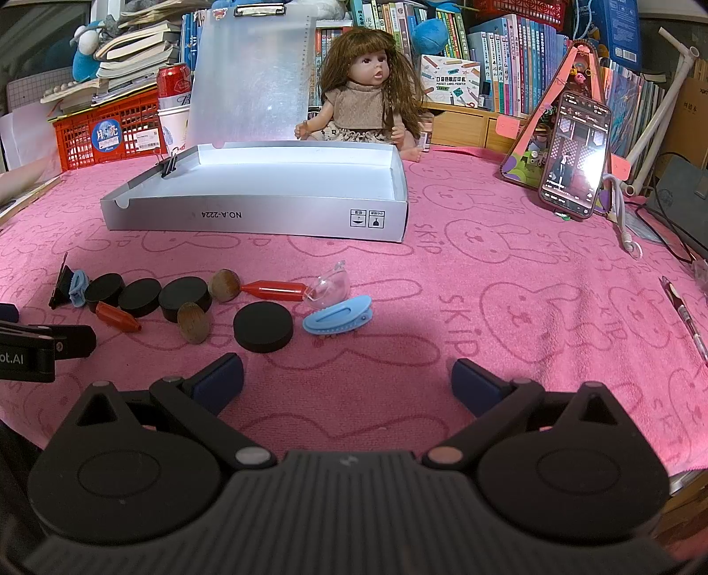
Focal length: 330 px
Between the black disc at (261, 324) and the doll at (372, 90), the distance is 45.9 cm.
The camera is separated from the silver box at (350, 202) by 24.4 cm.
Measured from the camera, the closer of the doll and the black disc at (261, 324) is the black disc.
